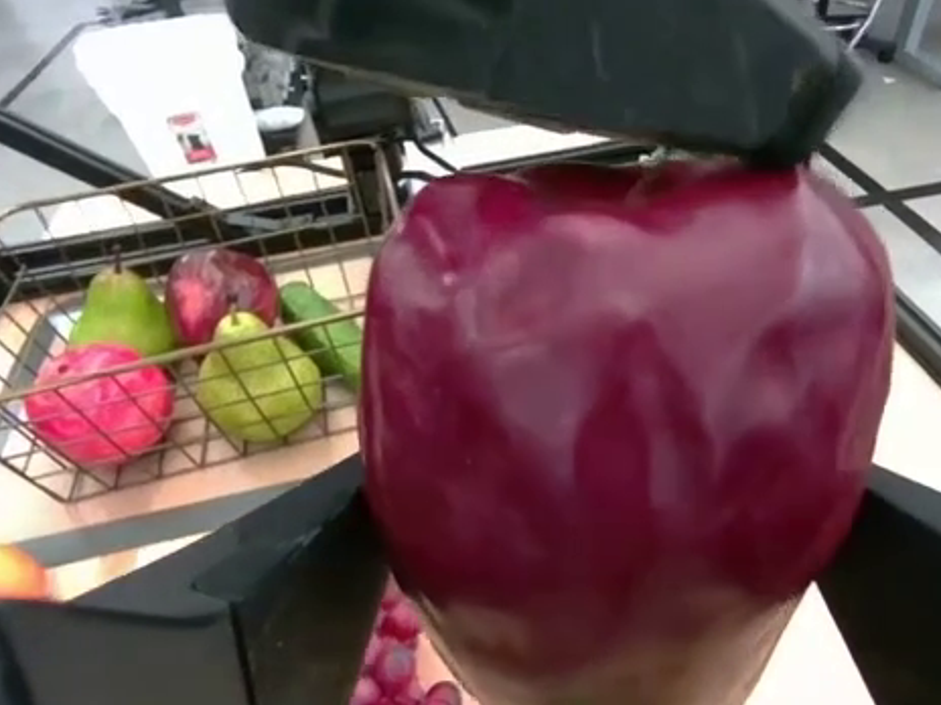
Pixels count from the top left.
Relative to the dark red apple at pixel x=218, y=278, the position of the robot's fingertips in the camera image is lower.
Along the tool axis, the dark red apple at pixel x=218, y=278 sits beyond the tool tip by 36.1 cm.
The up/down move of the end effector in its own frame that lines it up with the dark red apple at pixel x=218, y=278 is 5.9 cm down.
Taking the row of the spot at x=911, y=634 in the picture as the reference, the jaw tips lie above it.
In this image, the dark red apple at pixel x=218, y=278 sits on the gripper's left.
